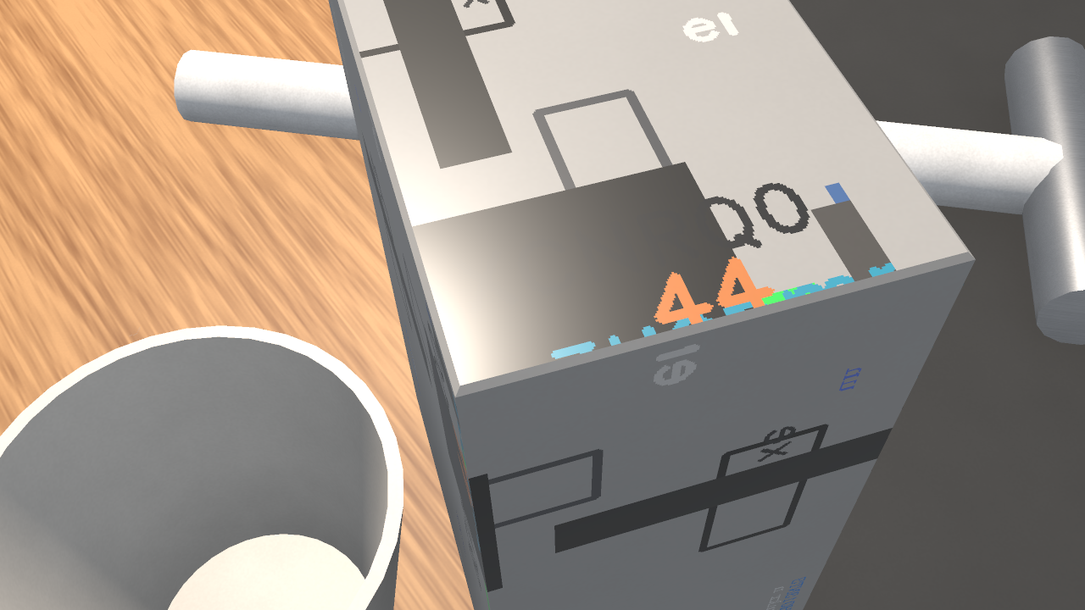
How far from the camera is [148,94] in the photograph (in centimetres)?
38.6

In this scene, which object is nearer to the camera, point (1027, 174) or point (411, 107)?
point (411, 107)

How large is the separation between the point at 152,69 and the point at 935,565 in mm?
320

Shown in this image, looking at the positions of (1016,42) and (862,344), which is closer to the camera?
(862,344)

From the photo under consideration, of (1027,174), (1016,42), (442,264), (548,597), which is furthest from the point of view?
(1016,42)

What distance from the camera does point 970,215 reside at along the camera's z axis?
0.342 m

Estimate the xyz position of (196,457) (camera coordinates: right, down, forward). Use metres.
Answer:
(-0.083, 0.037, 0.249)

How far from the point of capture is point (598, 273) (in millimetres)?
120

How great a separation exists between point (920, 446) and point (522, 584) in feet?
0.570

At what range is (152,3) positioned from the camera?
1.372 ft

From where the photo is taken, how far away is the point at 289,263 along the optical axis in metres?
0.336

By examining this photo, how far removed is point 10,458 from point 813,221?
0.557ft

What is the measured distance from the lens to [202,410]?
240 mm

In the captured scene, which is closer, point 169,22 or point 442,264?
point 442,264

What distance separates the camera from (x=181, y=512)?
0.842 ft

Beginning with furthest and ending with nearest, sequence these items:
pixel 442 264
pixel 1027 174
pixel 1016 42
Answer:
pixel 1016 42, pixel 1027 174, pixel 442 264

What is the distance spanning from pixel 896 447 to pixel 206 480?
18.5cm

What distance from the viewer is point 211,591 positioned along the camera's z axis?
10.47 inches

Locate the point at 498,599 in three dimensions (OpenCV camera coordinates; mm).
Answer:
(-7, 45, 158)

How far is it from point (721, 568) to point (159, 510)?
0.143 metres

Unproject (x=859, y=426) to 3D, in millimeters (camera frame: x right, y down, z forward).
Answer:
(45, 17, 148)

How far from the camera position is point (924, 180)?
32.8cm
